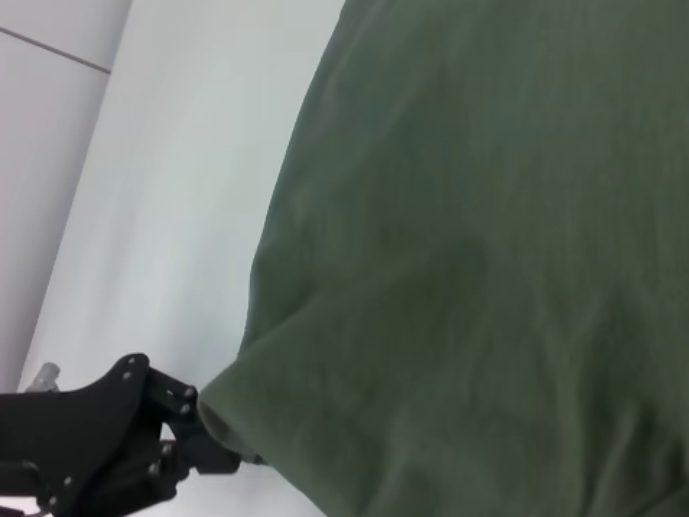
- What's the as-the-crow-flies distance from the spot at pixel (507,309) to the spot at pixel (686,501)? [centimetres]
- 9.3 cm
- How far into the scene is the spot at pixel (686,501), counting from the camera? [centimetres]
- 23.5 cm
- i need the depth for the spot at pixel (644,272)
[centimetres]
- 26.6 cm
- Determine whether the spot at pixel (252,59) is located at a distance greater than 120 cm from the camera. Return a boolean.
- False
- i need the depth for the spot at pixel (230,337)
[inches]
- 19.1 in
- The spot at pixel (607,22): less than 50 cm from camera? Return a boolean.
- True
